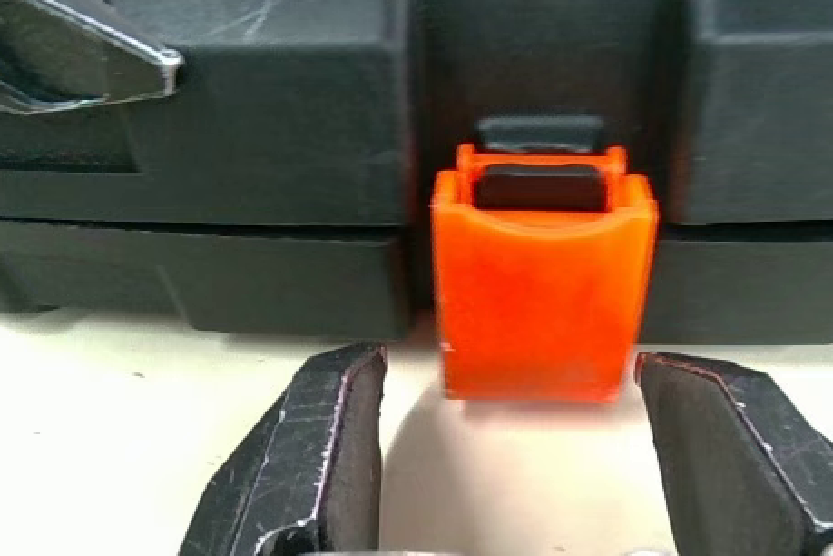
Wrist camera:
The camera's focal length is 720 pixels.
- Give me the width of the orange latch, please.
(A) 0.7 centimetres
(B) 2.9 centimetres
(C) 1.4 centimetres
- B
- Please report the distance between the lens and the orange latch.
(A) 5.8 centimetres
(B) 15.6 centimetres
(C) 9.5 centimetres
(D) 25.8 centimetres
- C
